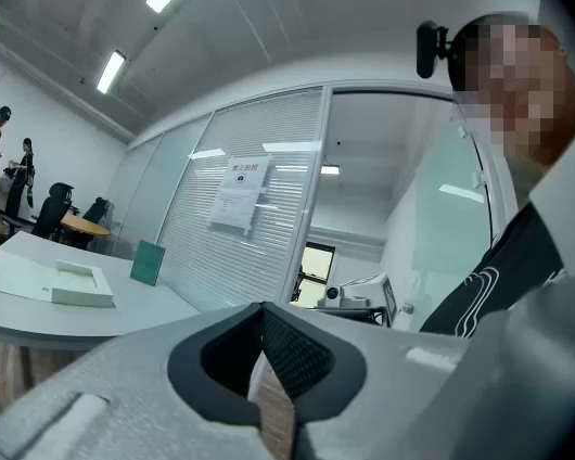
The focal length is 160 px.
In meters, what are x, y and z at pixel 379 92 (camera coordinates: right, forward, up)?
(0.669, 0.885, 0.940)

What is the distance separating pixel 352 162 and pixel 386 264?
2.003 m

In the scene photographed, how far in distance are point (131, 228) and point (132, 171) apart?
1369 mm

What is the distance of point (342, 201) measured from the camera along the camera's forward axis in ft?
11.828

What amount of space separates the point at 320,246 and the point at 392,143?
2599mm

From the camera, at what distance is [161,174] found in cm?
139.1

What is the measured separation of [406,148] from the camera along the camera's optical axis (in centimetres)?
239.9

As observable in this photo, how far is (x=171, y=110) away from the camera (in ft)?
6.508

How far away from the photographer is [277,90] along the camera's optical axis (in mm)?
1093

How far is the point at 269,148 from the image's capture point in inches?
38.25

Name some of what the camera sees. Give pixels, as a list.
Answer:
- box [82,286]

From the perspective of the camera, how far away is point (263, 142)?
1.001m

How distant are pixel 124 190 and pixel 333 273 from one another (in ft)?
14.080

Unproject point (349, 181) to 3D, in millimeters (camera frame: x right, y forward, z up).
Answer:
(1431, 3601, 1085)

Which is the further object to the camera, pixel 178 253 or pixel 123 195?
pixel 123 195

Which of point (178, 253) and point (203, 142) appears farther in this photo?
point (203, 142)

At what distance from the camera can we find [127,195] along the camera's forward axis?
1710mm

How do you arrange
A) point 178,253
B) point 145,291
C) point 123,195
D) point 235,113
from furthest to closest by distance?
1. point 123,195
2. point 235,113
3. point 178,253
4. point 145,291
